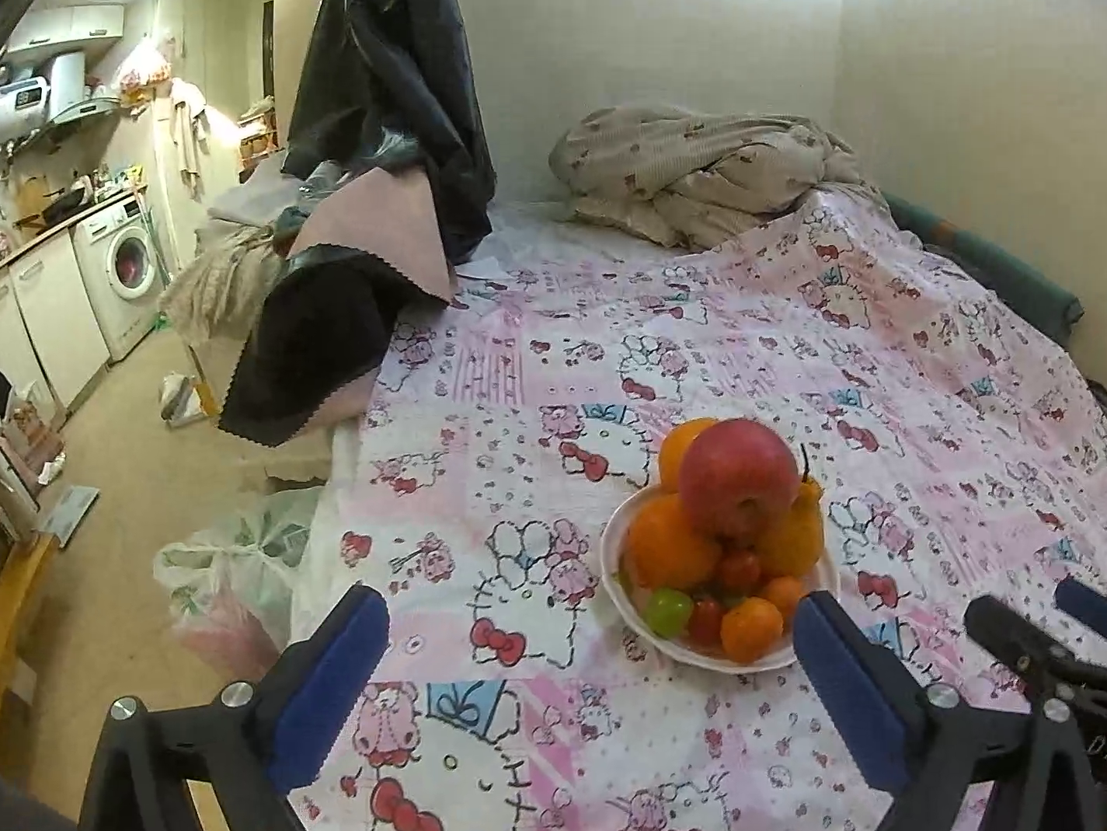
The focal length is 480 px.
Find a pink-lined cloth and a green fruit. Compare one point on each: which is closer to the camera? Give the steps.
Pink-lined cloth: at (338, 299), depth ≈ 43.1 cm
Green fruit: at (668, 610), depth ≈ 31.3 cm
Depths: 31.3 < 43.1
Closer: green fruit
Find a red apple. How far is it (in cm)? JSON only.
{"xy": [738, 480], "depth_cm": 28.4}
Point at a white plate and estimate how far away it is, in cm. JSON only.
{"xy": [819, 579], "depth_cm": 36.0}
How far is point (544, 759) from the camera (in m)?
0.249
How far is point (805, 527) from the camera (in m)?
0.330
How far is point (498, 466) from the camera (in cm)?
44.9
